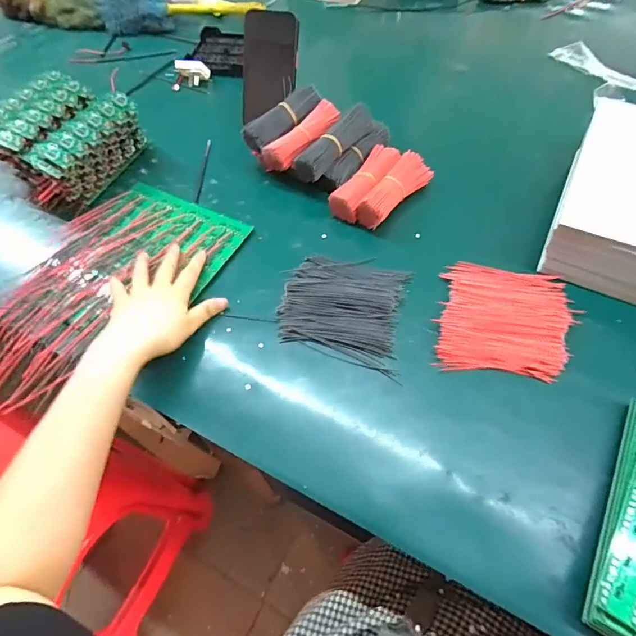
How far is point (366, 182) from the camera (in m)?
0.540
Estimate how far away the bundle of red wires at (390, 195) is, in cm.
53.6
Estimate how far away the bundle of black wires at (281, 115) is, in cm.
57.5
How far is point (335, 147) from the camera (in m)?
0.534
